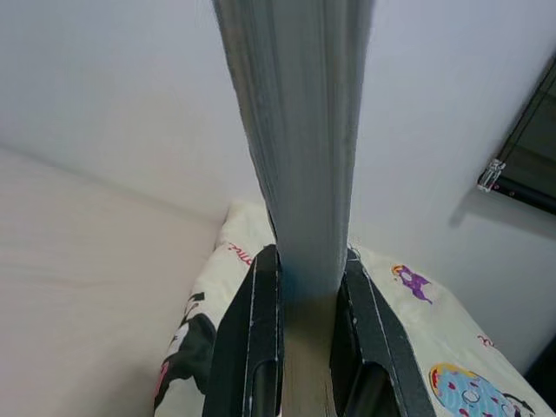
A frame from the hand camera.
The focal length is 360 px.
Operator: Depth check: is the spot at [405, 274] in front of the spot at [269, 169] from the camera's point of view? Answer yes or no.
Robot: No.
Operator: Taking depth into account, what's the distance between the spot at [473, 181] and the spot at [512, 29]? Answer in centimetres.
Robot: Roughly 36.1 centimeters.
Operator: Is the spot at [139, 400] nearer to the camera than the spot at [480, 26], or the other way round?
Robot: The spot at [139, 400].
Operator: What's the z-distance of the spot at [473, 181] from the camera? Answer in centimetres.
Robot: Roughly 92.8 centimeters.
